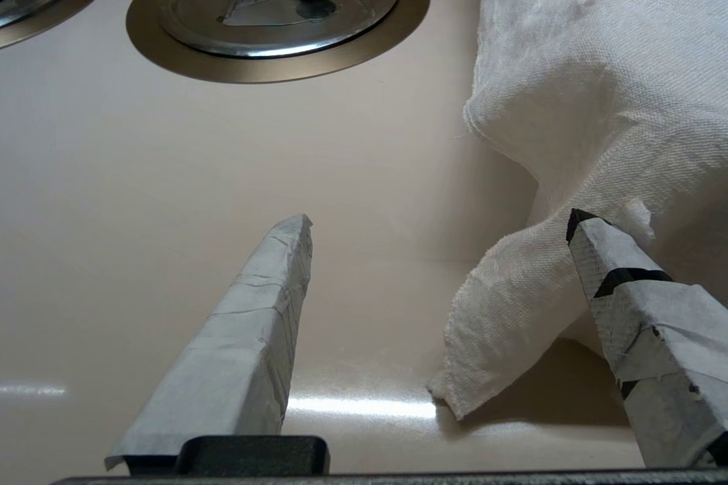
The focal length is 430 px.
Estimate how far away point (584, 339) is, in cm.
19.1
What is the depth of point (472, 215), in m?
0.237
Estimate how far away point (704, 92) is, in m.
0.107
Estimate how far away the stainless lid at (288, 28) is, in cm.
34.6
